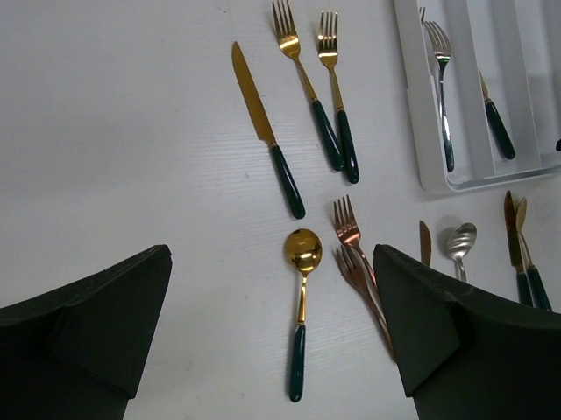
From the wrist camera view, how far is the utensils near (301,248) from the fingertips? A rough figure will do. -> ~22 centimetres
